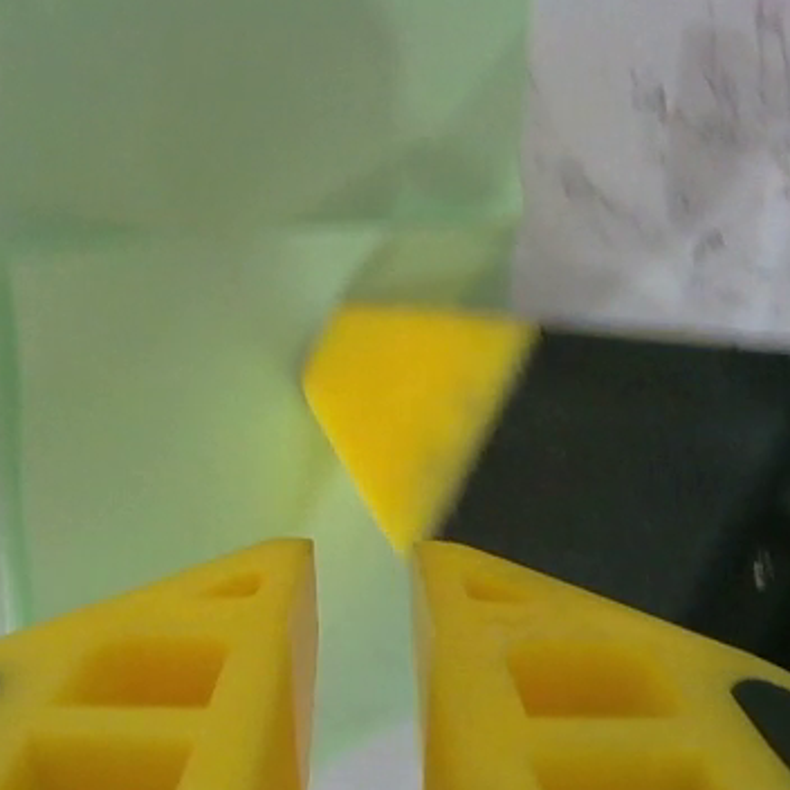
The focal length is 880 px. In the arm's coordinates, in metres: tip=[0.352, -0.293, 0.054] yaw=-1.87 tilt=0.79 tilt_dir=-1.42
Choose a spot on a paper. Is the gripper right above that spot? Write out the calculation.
Paper: pixel (227, 113)
Where the gripper would land: (167, 472)
Gap right in the image ≈ 0.011 m
Gap up in the image ≈ 0.050 m
Image right, in the arm's axes = (cos(yaw), sin(yaw)) = (cos(-1.87), sin(-1.87)) = (-0.295, -0.956)
Image up, in the arm's axes = (-sin(yaw), cos(yaw)) = (0.956, -0.295)
Move = gap right × image right + gap up × image up = 0.011 × (-0.295, -0.956) + 0.050 × (0.956, -0.295) = (0.045, -0.025) m
Goal = tip + move = (0.352, -0.293) + (0.045, -0.025) = (0.397, -0.318) m
Length of the move = √(0.045² + (-0.025)²) = 0.051 m
Lined up (within 0.02 m)? 0.051 ≥ 0.02, so no
